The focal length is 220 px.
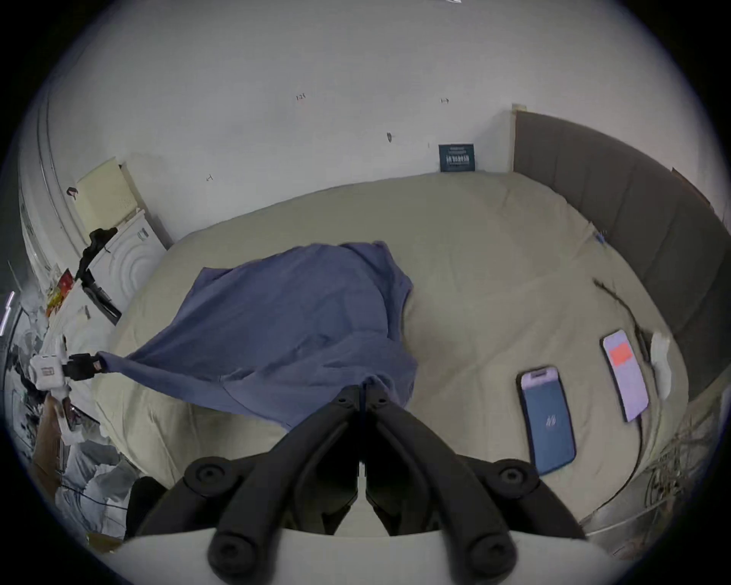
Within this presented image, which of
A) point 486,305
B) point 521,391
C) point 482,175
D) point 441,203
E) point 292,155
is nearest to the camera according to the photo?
point 521,391

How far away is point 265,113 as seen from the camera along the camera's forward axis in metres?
0.686

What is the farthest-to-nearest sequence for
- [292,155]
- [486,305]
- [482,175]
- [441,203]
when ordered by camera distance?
[292,155], [482,175], [441,203], [486,305]

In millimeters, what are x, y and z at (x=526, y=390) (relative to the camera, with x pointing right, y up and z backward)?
(217, -131, -219)

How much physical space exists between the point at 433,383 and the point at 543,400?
0.163m

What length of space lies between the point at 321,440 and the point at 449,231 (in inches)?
20.14

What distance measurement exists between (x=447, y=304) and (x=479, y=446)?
0.226 m

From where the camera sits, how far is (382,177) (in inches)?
36.91

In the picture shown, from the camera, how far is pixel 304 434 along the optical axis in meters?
0.065

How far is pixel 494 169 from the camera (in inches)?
33.09

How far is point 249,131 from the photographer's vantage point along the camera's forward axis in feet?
2.424

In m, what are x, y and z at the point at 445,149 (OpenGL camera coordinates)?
(0.368, 0.664, -0.813)

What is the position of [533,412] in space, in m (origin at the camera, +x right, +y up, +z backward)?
(0.218, -0.155, -0.197)

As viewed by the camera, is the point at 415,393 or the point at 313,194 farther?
the point at 313,194

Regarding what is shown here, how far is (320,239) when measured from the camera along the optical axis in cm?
57.7

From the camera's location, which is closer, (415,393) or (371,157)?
(415,393)

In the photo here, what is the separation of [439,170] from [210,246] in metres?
1.104

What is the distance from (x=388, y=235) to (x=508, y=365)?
0.392m

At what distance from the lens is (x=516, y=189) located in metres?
0.582

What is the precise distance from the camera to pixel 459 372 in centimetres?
27.0

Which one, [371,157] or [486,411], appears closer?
[486,411]

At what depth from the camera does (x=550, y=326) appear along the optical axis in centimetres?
26.7

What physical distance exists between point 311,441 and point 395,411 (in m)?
0.037
